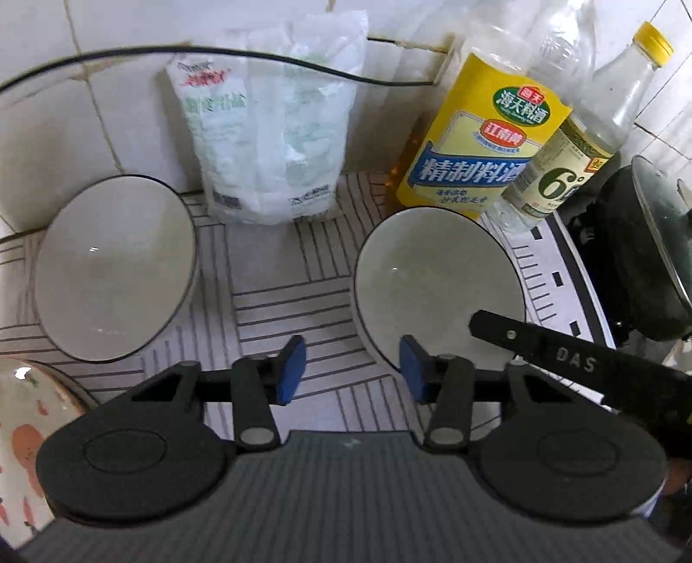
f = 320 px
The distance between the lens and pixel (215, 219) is 210 mm.
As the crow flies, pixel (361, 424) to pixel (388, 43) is 230 mm.
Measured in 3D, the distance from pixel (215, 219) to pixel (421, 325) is 153 mm.
